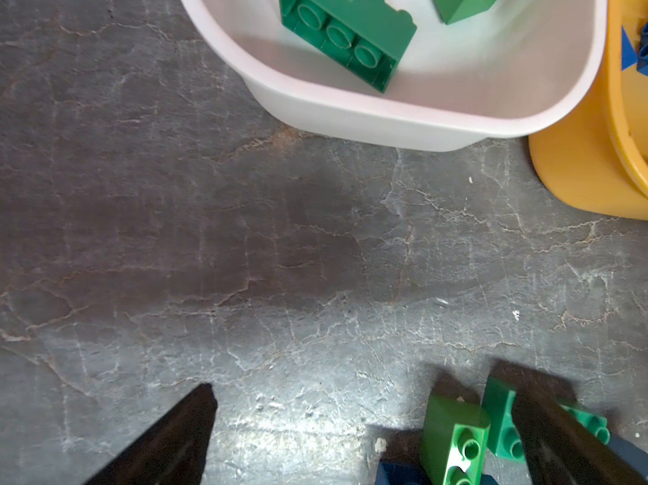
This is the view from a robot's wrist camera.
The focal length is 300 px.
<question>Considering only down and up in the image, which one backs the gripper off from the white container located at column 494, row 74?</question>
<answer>down</answer>
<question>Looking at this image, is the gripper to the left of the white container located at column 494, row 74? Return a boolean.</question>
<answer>true</answer>
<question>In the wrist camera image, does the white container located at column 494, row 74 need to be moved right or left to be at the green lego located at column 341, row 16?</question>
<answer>left</answer>
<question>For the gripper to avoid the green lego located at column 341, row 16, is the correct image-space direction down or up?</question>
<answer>down</answer>
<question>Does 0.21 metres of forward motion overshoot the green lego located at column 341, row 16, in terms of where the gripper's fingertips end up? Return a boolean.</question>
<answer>true</answer>
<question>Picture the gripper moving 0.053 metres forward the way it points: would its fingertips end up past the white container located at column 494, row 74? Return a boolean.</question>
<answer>false</answer>
